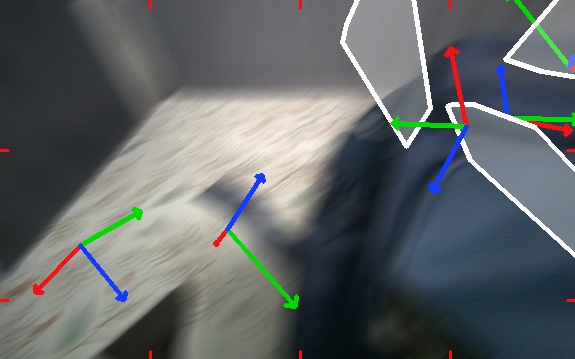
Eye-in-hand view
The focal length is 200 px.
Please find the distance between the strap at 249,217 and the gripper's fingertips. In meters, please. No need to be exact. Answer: 0.12
